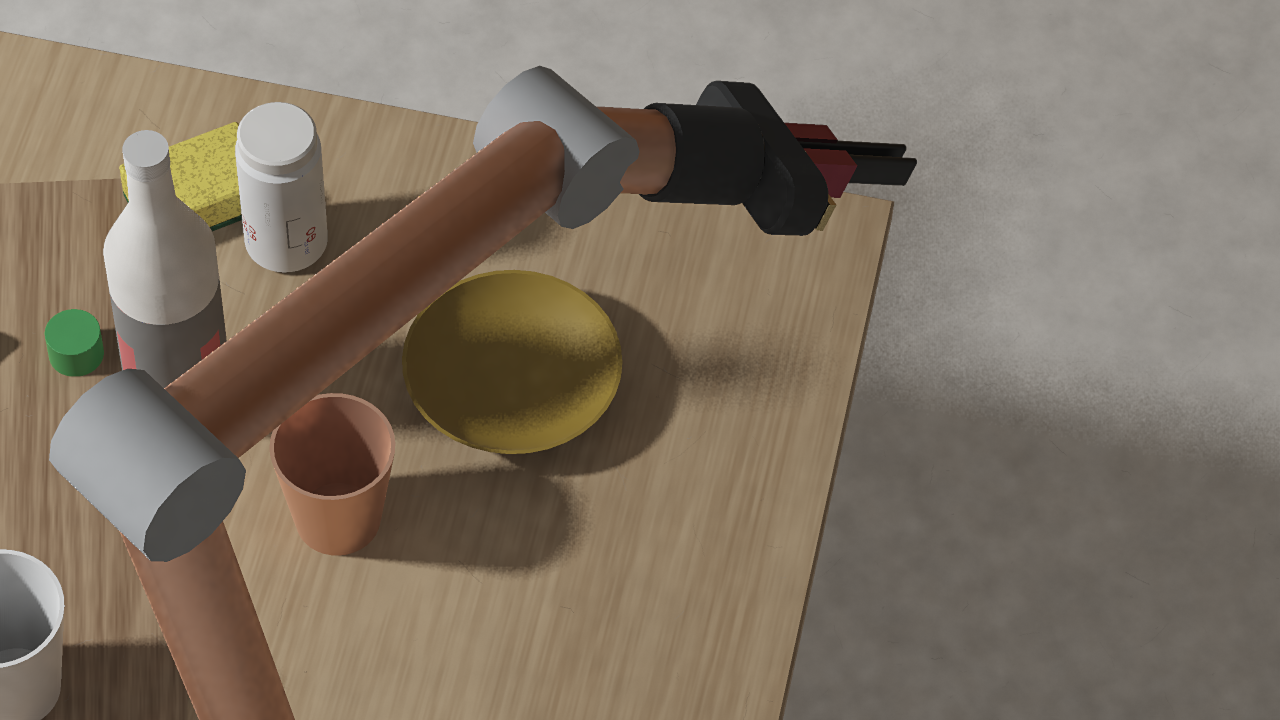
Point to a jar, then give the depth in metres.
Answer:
(281, 187), 2.624 metres

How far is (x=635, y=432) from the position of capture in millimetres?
2652

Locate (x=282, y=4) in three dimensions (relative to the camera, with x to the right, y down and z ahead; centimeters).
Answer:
(-38.8, -38.6, 398.0)

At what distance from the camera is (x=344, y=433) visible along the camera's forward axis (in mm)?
2574

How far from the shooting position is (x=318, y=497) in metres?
2.50

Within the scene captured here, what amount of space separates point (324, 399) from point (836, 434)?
14.90 inches

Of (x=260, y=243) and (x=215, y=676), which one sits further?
(x=260, y=243)

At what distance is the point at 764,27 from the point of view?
3.98 meters

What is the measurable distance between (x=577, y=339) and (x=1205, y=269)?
4.295 ft

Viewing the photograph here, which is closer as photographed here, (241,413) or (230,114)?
(241,413)

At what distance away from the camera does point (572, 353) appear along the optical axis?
268.0cm

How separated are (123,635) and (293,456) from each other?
171mm

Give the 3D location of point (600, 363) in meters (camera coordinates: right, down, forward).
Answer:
(-0.029, 0.003, 2.664)

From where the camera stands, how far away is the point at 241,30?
12.988 feet

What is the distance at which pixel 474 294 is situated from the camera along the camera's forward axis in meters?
2.69

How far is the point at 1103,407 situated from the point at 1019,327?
0.12 meters

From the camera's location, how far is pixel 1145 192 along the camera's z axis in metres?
3.88

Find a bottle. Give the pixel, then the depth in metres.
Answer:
(161, 270), 2.470 metres

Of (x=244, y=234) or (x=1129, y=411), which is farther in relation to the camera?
(x=1129, y=411)
